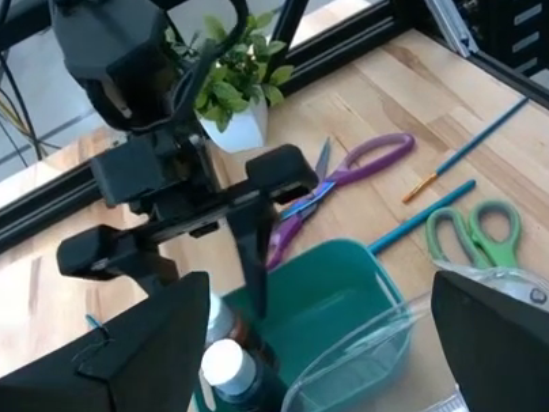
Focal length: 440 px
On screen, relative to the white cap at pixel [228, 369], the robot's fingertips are higher.
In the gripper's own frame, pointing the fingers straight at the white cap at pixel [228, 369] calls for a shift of 41 mm to the left and 116 mm down.
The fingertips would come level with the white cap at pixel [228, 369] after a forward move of 110 mm.
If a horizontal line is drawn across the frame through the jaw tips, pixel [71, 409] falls below it.
